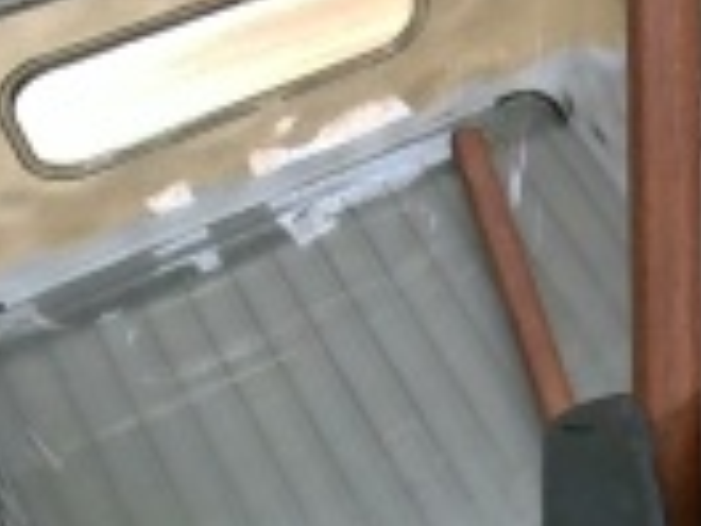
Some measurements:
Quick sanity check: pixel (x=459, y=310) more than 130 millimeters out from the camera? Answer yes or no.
yes

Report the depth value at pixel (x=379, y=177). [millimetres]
277

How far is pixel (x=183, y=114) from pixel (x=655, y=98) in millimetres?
168

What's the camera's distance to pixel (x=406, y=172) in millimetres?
278

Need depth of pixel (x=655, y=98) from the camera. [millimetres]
90

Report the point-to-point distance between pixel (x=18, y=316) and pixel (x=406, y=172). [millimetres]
90

